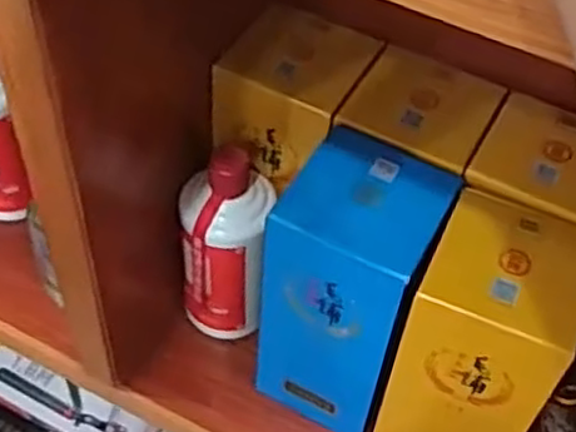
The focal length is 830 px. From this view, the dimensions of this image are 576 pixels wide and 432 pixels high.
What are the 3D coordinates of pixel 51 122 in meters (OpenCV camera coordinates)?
(-0.130, -0.051, 0.464)

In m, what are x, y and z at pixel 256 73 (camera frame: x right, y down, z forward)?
(-0.023, -0.104, 0.618)

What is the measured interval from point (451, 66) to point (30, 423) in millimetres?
940

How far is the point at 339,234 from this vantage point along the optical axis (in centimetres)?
52.7

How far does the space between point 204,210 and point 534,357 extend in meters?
0.265

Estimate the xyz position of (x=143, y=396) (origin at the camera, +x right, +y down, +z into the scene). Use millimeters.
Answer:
(-121, 151, 695)

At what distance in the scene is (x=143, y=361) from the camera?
72.5 cm

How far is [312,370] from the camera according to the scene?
637 millimetres

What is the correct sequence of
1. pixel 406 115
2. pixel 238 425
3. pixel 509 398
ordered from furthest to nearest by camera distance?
pixel 238 425 > pixel 406 115 > pixel 509 398

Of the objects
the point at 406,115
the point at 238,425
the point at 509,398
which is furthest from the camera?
the point at 238,425

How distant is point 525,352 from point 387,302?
0.299 ft

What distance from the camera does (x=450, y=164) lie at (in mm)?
571

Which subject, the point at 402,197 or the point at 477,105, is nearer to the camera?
the point at 402,197

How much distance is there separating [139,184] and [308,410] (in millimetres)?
228

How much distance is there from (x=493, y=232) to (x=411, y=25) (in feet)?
0.647

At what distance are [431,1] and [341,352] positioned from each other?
34.9cm

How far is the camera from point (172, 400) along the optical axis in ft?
2.290

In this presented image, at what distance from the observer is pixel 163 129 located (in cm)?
64.4

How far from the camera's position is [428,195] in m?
0.547

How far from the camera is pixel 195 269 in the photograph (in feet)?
2.173

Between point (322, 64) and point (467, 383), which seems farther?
point (322, 64)

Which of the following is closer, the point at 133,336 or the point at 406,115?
the point at 406,115

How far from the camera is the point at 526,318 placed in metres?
0.489
